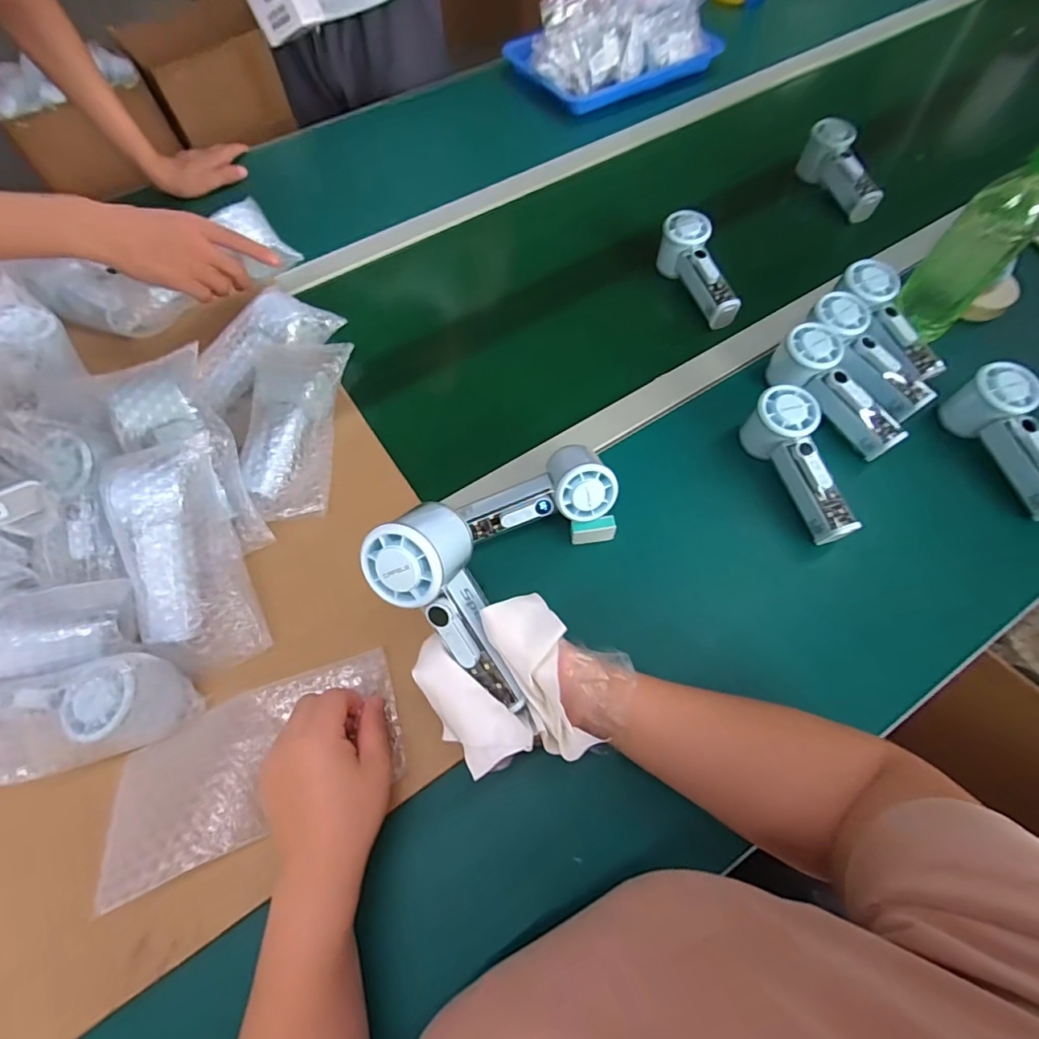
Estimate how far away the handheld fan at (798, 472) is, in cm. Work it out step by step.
Edge pixels: (768, 387), (824, 545)
Real size ≈ 16.5 cm
Size in pixels = √((824 - 768)² + (545 - 387)²) = 168 px
Focal length ≈ 500 px
Depth = focal length × real size / size in pixels = 500 × 16.5 / 168 = 49.1 cm
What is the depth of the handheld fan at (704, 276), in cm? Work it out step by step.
Edge pixels: (672, 212), (717, 330)
Real size ≈ 15.7 cm
Size in pixels = √((717 - 672)² + (330 - 212)²) = 126 px
Depth = focal length × real size / size in pixels = 500 × 15.7 / 126 = 62.3 cm
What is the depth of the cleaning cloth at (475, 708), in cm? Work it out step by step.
Edge pixels: (522, 596), (572, 762)
Real size ≈ 11.4 cm
Size in pixels = √((572 - 522)² + (762 - 596)²) = 173 px
Depth = focal length × real size / size in pixels = 500 × 11.4 / 173 = 32.9 cm
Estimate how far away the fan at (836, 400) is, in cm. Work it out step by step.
Edge pixels: (781, 342), (905, 439)
Real size ≈ 16.7 cm
Size in pixels = √((905 - 781)² + (439 - 342)²) = 157 px
Depth = focal length × real size / size in pixels = 500 × 16.7 / 157 = 53.2 cm
